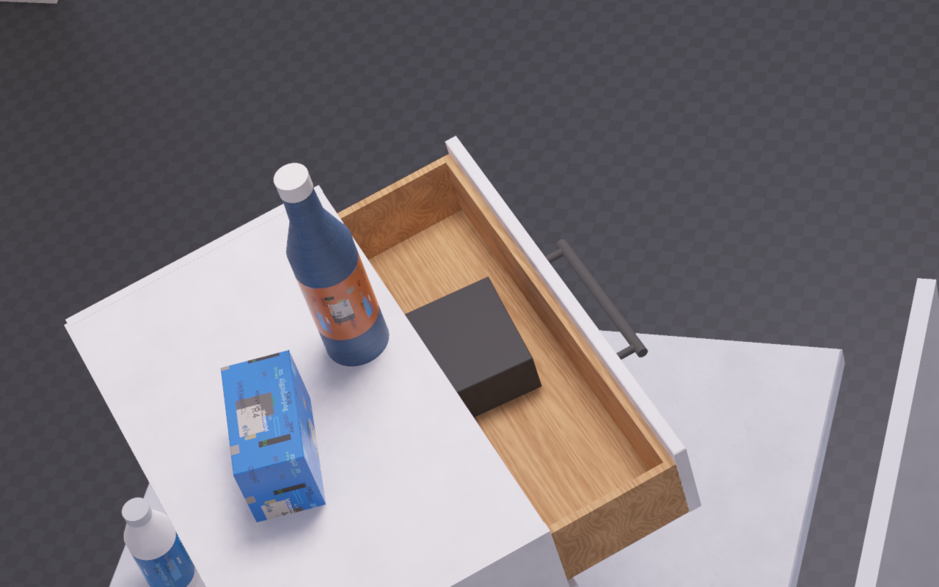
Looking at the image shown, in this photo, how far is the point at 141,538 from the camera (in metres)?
2.92

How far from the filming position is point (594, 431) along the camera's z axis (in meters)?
2.48

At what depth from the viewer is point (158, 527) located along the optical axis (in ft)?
9.59

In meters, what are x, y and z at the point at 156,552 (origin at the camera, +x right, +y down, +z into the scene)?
(-0.338, 0.280, 2.927)

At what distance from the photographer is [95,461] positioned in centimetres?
423.4

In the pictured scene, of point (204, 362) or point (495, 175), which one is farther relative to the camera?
point (495, 175)

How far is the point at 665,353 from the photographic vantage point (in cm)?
306.6

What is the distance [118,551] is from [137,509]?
1231mm

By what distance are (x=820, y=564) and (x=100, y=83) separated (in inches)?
65.18

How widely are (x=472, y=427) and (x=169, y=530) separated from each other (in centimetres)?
64.8

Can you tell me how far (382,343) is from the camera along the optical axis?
8.071ft

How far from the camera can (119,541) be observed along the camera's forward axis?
4125 millimetres

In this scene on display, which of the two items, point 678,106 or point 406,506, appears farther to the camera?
point 678,106

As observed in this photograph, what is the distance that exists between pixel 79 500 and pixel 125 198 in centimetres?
61.5

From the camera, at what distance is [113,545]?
13.527 feet

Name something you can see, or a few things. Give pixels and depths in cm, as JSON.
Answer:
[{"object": "box", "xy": [272, 436], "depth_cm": 233.7}]

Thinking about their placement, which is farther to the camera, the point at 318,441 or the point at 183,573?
the point at 183,573

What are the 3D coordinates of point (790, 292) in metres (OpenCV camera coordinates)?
(0.490, -0.002, 4.144)
